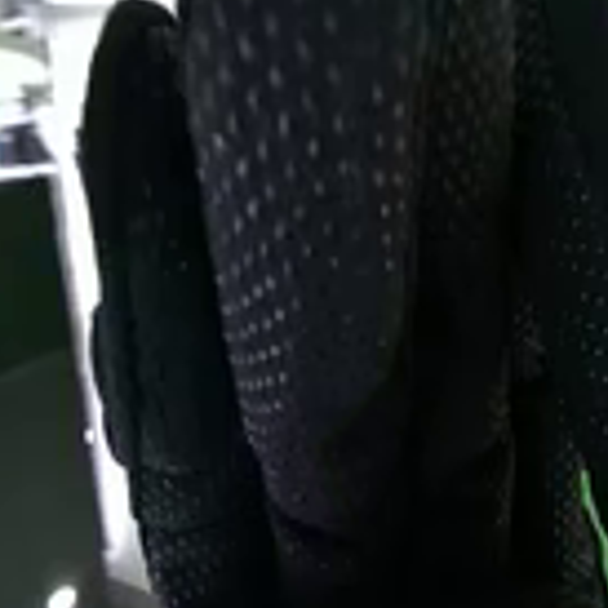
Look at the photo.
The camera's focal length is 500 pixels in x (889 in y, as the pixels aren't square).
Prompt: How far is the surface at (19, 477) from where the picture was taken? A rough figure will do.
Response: roughly 79cm

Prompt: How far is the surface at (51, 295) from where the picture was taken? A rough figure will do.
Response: roughly 82cm

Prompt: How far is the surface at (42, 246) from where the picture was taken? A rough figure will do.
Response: roughly 81cm

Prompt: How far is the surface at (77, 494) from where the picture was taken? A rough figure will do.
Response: roughly 86cm

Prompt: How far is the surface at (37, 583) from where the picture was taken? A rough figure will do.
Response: roughly 81cm

